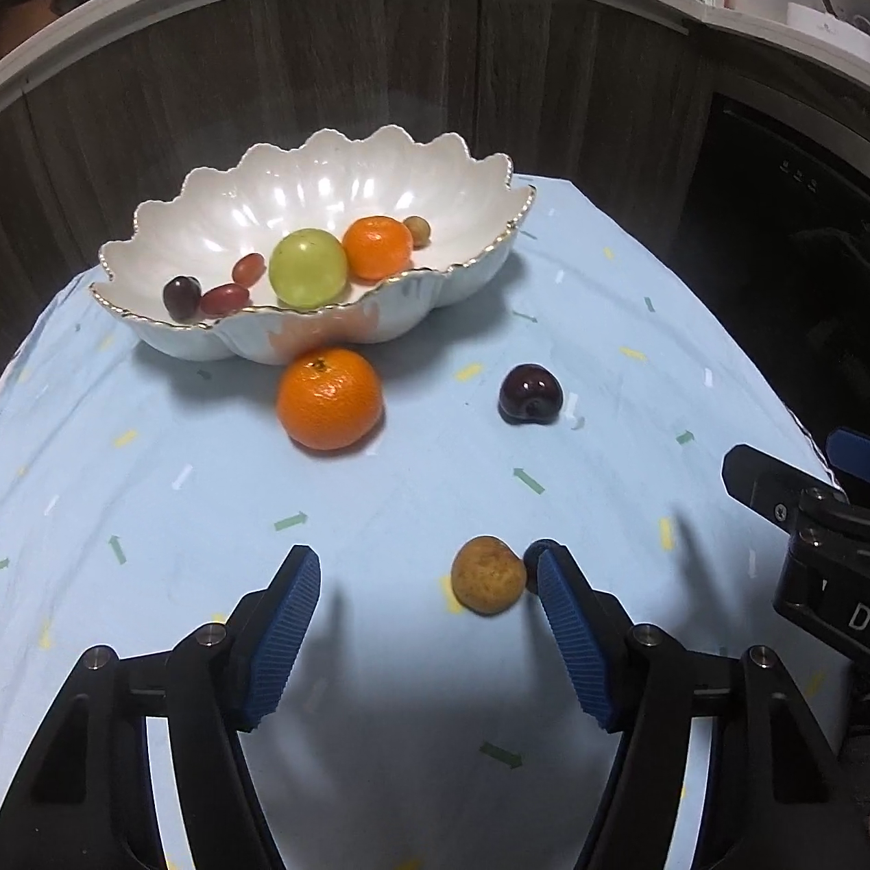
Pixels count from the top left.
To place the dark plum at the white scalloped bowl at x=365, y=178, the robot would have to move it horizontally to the left in the image.
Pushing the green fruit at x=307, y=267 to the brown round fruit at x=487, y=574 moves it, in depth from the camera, closer
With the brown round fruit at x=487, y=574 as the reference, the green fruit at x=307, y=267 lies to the left in the picture.
